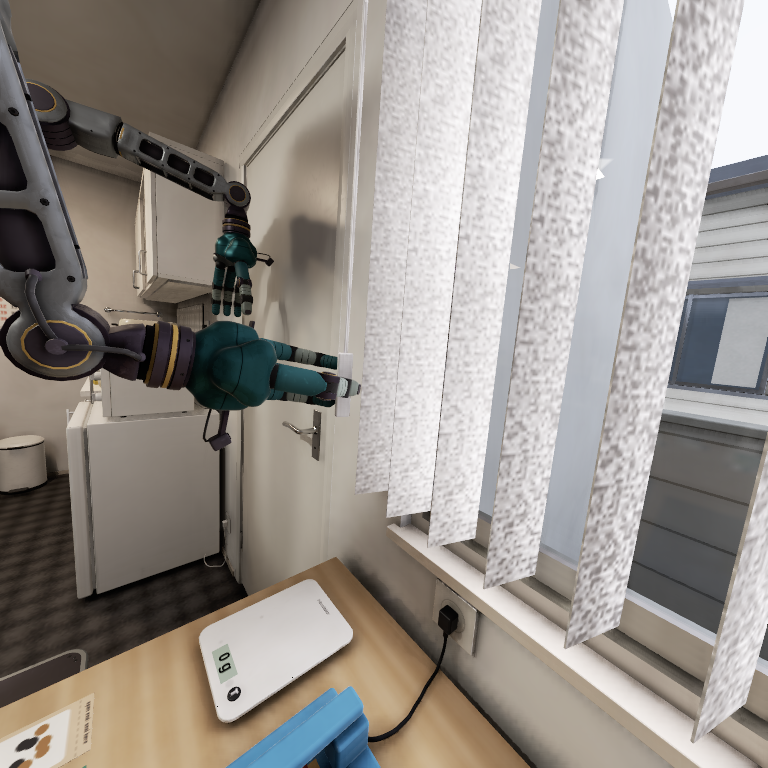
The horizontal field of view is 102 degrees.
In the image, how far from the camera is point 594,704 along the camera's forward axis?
1.235 ft

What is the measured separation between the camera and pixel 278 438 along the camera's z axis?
45.77 inches

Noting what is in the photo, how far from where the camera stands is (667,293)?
0.289m

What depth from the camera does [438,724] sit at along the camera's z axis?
445 millimetres

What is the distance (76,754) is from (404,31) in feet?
3.668

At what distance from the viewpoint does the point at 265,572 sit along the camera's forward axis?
1.322 meters

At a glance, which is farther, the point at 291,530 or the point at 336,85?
the point at 291,530

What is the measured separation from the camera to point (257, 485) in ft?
4.482

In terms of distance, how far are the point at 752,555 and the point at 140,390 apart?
6.181 feet

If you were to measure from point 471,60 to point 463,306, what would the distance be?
1.242 ft

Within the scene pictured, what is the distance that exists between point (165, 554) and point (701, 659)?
2017 millimetres

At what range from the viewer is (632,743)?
349mm

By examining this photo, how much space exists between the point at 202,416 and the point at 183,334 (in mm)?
1429

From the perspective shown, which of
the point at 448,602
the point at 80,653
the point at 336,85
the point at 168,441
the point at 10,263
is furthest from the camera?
the point at 168,441

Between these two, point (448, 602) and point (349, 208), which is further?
point (349, 208)

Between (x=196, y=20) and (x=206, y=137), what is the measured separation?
69.1 centimetres

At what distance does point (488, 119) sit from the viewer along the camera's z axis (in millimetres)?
388

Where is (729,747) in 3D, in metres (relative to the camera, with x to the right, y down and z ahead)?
(0.344, 0.362, 0.310)

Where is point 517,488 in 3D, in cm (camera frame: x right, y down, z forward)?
(16.4, 12.8, 38.2)

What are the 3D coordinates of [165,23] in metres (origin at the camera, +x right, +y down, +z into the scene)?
(-0.863, -1.424, 1.227)

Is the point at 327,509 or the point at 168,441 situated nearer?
the point at 327,509

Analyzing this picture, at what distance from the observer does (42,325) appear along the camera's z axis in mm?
289

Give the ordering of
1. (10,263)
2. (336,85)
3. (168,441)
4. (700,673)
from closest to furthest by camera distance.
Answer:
(10,263) → (700,673) → (336,85) → (168,441)
